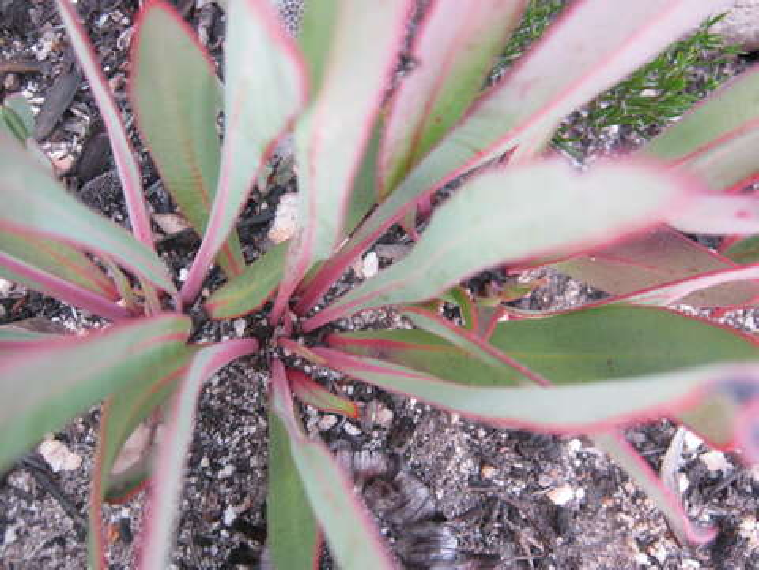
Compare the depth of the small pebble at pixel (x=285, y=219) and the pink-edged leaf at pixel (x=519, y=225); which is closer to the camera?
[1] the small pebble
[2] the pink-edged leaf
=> [2]
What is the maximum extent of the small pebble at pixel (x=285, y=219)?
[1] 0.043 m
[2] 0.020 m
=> [2]
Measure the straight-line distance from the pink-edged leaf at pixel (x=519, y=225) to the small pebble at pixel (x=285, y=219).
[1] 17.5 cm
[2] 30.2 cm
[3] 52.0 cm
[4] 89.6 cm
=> [1]
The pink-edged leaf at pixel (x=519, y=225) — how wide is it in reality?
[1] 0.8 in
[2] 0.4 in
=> [1]
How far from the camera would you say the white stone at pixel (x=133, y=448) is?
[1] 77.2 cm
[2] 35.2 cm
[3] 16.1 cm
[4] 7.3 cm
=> [2]
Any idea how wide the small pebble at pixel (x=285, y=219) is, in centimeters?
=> 0.9 cm
